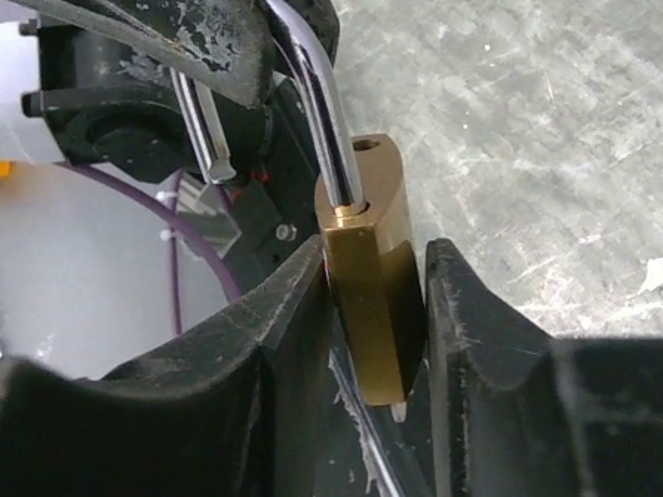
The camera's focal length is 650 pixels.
Is the padlock at pixel x=362, y=202 inside 64 mm of the manipulator's finger tips? Return JSON.
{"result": true}
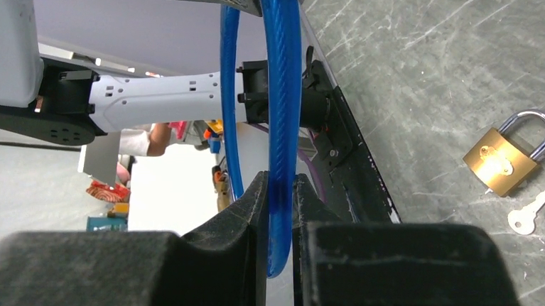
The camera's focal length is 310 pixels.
Is the padlock at pixel x=502, y=166 inside 300 mm of the manipulator's finger tips? Return JSON.
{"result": true}
